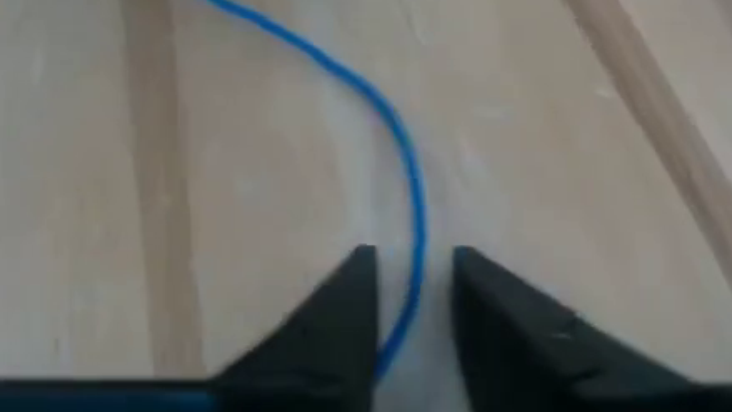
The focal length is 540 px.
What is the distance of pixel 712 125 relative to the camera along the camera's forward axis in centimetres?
12.3

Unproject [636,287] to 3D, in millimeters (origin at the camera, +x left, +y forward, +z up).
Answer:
(-54, 108, -16)

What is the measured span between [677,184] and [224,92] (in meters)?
0.10

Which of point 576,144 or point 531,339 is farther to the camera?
point 576,144

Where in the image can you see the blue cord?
[409, 154]

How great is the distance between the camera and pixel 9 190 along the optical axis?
0.368 feet

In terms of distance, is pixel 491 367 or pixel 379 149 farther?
pixel 379 149

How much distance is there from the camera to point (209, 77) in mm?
124

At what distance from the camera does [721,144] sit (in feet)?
0.40

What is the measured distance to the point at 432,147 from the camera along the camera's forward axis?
0.12 meters

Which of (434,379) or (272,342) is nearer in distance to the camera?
(272,342)

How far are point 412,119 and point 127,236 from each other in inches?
2.58

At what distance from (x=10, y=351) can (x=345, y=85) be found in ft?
0.28

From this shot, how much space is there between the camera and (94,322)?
102 millimetres

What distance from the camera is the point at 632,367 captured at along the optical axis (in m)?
0.06

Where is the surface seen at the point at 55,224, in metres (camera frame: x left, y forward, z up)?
(0.064, 0.109, -0.004)

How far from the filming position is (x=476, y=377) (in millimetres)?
91

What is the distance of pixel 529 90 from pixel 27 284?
11.5 cm
